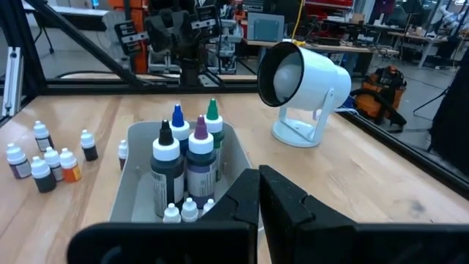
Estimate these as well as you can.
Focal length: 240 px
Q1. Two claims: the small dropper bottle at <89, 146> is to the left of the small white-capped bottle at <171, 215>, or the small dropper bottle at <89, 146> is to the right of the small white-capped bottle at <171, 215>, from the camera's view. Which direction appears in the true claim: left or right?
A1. left

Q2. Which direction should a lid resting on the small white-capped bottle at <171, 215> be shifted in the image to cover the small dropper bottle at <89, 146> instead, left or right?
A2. left

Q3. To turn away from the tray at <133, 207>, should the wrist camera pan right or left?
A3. right

